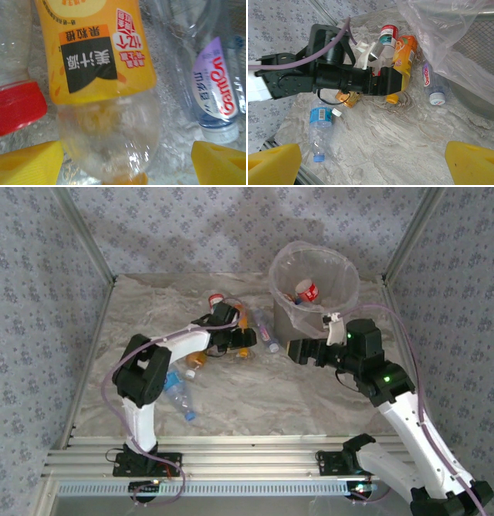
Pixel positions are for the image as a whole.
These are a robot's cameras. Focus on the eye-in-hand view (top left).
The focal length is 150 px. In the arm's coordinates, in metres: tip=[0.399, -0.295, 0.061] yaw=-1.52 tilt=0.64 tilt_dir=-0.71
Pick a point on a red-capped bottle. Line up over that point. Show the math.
Red-capped bottle: at (19, 106)
Going straight down, the gripper lands at: (126, 149)
Offset right in the image ≈ -0.055 m
Offset up in the image ≈ 0.029 m
Image right, in the arm's axes = (cos(yaw), sin(yaw)) = (cos(-1.52), sin(-1.52)) = (0.051, -0.999)
Image up, in the arm's axes = (-sin(yaw), cos(yaw)) = (0.999, 0.051)
Move = offset right × image right + offset up × image up = -0.055 × (0.051, -0.999) + 0.029 × (0.999, 0.051) = (0.026, 0.056) m
New position = tip + move = (0.399, -0.295) + (0.026, 0.056) = (0.425, -0.239) m
Distance to move = √(0.026² + 0.056²) = 0.062 m
Already lined up (within 0.02 m)? 0.062 ≥ 0.02, so no
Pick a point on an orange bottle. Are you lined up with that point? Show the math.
Orange bottle: at (99, 57)
Going straight down, the gripper lands at: (126, 149)
Offset right in the image ≈ -0.024 m
Offset up in the image ≈ 0.049 m
Image right, in the arm's axes = (cos(yaw), sin(yaw)) = (cos(-1.52), sin(-1.52)) = (0.051, -0.999)
Image up, in the arm's axes = (-sin(yaw), cos(yaw)) = (0.999, 0.051)
Move = offset right × image right + offset up × image up = -0.024 × (0.051, -0.999) + 0.049 × (0.999, 0.051) = (0.048, 0.026) m
New position = tip + move = (0.399, -0.295) + (0.048, 0.026) = (0.447, -0.269) m
Distance to move = √(0.048² + 0.026²) = 0.055 m
Lined up (within 0.02 m)? 0.055 ≥ 0.02, so no
